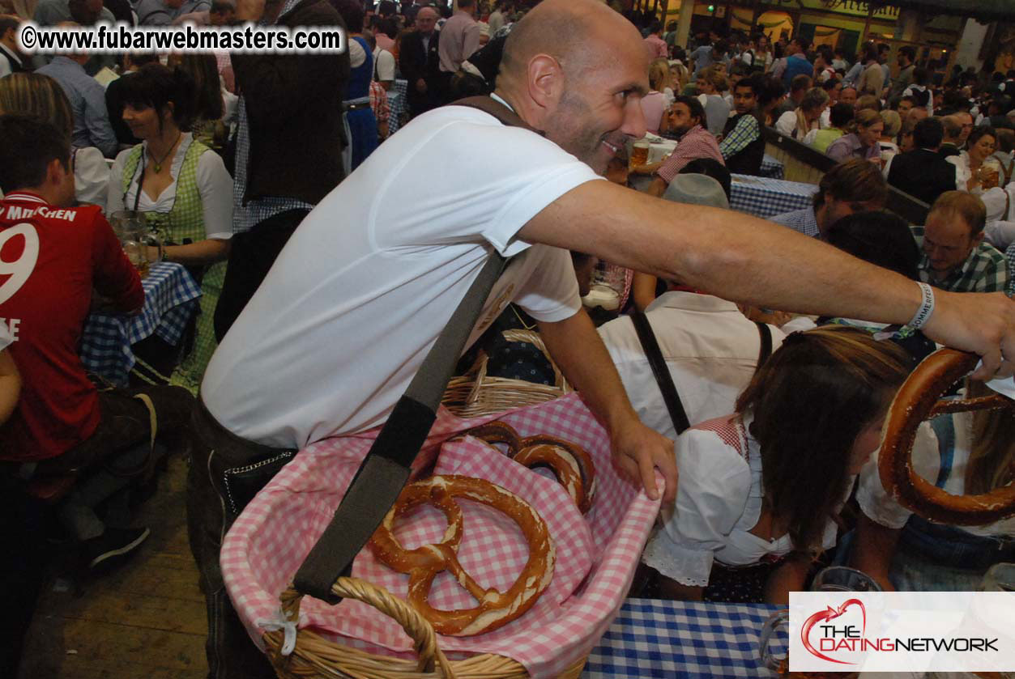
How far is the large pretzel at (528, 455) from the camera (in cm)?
148.7
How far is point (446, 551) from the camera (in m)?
1.239
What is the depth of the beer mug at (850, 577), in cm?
123.9
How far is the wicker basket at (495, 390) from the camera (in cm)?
189.6
